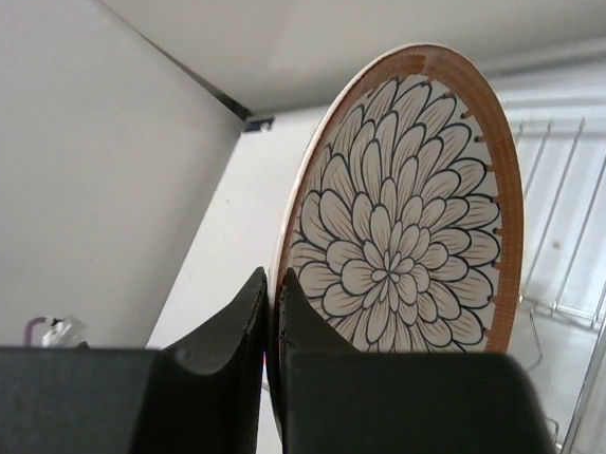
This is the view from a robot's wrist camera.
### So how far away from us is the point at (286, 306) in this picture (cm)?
Looks like 10.5 cm.

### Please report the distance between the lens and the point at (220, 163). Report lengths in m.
About 1.032 m from the camera.

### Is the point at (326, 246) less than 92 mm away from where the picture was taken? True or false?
False.

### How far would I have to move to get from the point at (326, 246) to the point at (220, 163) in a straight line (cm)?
roughly 88.2 cm

